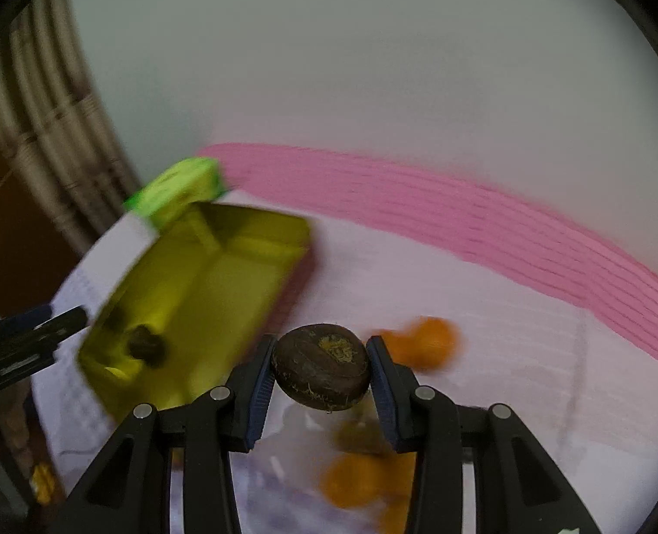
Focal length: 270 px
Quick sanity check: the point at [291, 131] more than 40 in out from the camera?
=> no
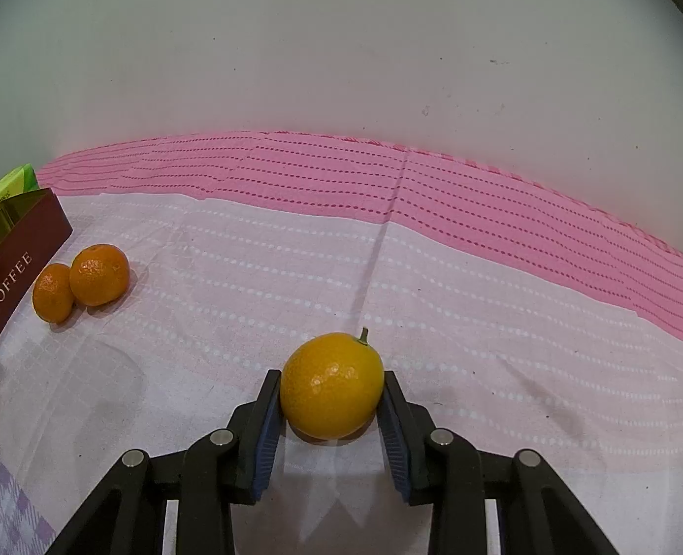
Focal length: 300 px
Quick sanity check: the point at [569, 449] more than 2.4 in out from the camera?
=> yes
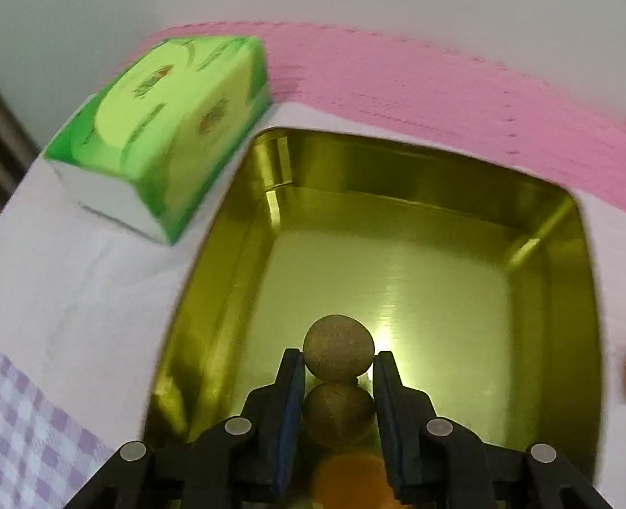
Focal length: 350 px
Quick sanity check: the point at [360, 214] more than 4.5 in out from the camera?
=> yes
